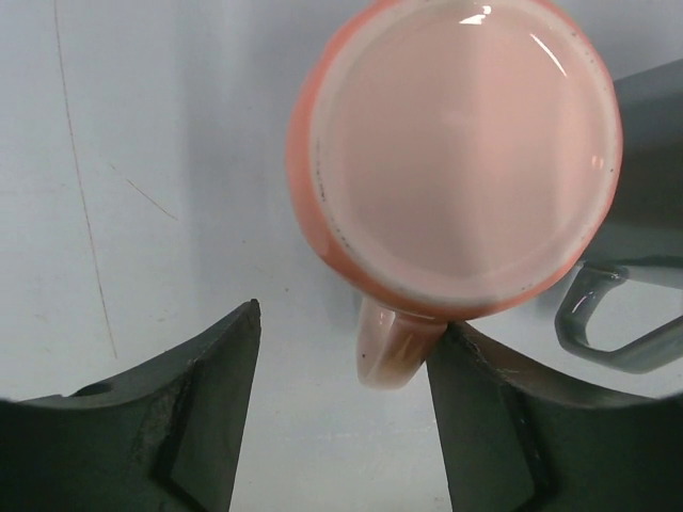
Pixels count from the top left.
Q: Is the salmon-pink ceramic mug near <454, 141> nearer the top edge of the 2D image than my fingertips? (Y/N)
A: Y.
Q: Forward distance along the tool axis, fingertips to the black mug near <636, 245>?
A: About 0.3 inches.
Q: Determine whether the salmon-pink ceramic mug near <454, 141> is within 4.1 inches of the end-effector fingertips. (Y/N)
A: Y.
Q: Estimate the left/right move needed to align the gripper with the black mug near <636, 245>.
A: Right: 3.9 inches.
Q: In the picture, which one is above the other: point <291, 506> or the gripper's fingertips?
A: The gripper's fingertips.
